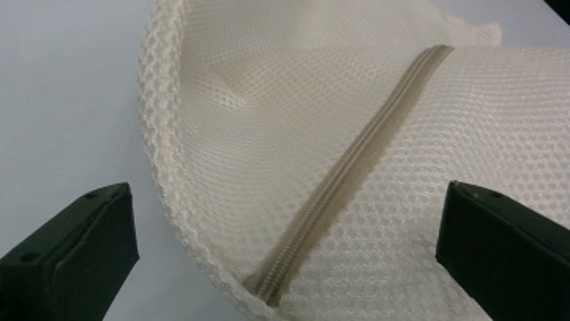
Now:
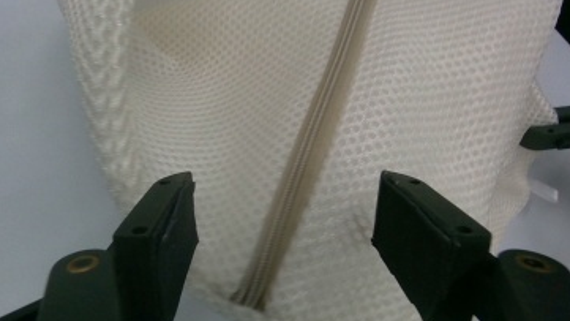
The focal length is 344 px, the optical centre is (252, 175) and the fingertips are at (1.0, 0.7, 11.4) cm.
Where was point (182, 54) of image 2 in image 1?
[252, 98]
